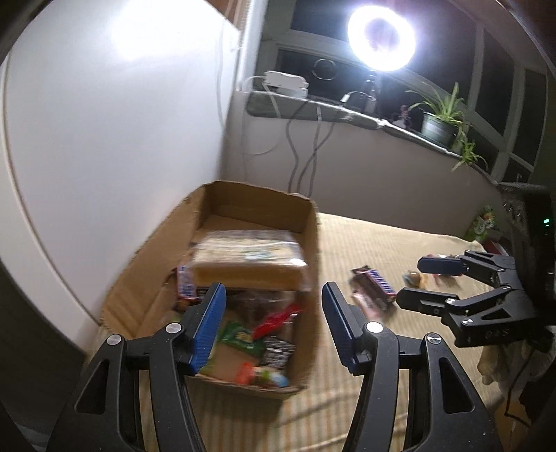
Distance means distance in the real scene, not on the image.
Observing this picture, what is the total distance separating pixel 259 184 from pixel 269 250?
537mm

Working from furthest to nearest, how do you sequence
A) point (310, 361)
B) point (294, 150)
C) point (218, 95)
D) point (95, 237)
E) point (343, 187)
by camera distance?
point (343, 187) > point (294, 150) > point (218, 95) > point (95, 237) > point (310, 361)

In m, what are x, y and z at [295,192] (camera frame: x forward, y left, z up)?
(0.733, -0.075, 0.136)

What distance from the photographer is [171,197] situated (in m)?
0.353

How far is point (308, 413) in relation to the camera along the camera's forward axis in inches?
5.43

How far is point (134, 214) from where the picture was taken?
0.787 feet

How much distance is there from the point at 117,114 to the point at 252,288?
0.762ft

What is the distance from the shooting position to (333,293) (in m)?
0.103

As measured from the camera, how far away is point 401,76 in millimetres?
959

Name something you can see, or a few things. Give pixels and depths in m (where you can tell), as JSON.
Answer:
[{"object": "wrapped loaf", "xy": [247, 261], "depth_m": 0.199}, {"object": "cardboard box", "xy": [306, 250]}]

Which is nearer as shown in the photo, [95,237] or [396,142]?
[95,237]

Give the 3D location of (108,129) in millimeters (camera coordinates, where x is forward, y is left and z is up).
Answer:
(151, 168, 104)

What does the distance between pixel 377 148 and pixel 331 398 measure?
692 millimetres

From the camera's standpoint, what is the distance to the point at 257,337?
180 millimetres

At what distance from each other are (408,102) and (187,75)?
4.776 ft

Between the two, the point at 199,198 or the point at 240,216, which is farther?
the point at 240,216

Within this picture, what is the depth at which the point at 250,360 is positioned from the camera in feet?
0.566

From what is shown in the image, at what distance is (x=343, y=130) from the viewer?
1.934 feet
